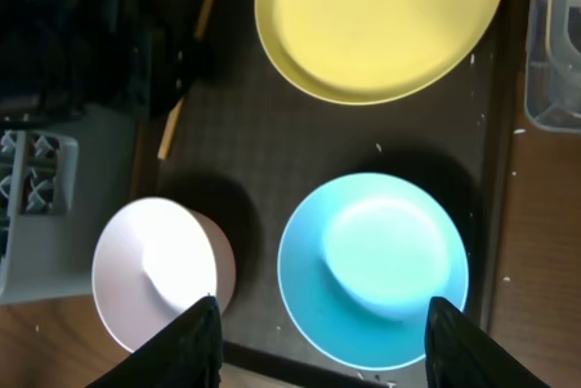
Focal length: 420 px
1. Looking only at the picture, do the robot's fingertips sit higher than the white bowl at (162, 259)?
No.
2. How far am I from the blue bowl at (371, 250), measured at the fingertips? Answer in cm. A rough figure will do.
The Euclidean distance from the gripper fingertips to the blue bowl at (371, 250) is 21 cm.
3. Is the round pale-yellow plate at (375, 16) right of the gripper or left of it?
To bring the tool in line with the round pale-yellow plate, nudge it right.
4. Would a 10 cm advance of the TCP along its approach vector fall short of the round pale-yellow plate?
Yes
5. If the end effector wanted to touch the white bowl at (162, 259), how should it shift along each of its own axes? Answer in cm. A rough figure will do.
The fingertips will meet the white bowl at (162, 259) after a gripper-frame move of 14 cm to the left, 14 cm down and 23 cm forward.
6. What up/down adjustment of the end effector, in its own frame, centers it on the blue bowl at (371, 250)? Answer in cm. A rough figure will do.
The up/down move of the end effector in its own frame that lines it up with the blue bowl at (371, 250) is 10 cm down.
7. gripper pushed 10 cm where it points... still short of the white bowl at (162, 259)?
Yes
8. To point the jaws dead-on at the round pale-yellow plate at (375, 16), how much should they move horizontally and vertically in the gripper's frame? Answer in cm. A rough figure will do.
The alignment correction needed for the round pale-yellow plate at (375, 16) in gripper coordinates is 4 cm to the right and 5 cm up.
